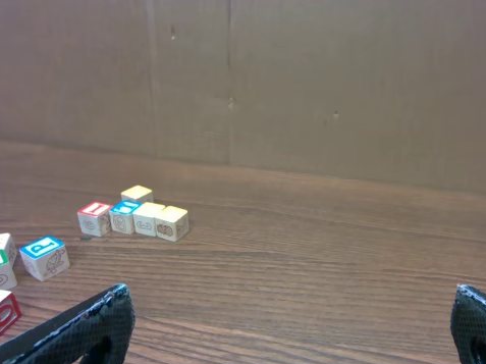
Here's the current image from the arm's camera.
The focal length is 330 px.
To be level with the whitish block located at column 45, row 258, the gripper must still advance 7.8 inches.
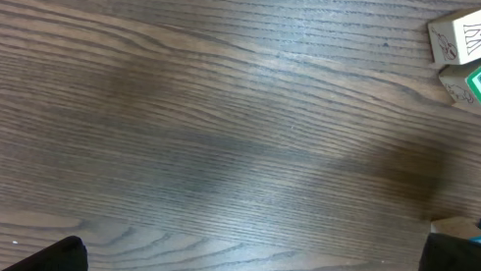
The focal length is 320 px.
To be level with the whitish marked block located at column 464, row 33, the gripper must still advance 5.8 inches.
